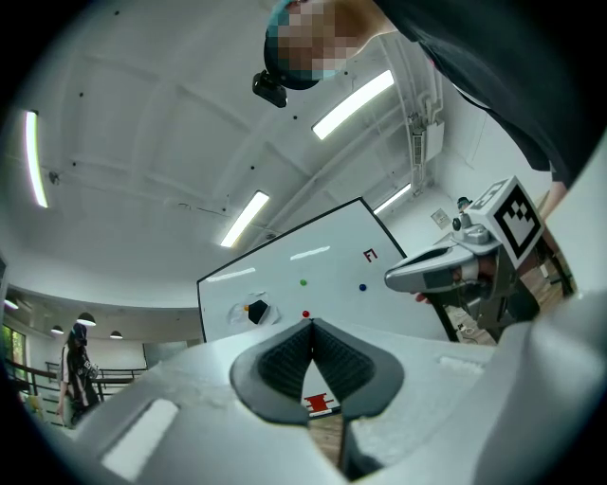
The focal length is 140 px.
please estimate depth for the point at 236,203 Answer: 2.67 meters
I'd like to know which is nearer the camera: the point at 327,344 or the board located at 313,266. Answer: The point at 327,344
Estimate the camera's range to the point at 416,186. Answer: 3.33 meters
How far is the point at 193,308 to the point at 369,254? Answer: 4.13 meters
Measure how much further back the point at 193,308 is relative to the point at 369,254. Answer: 2.24 meters
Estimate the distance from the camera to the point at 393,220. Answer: 4.07 meters
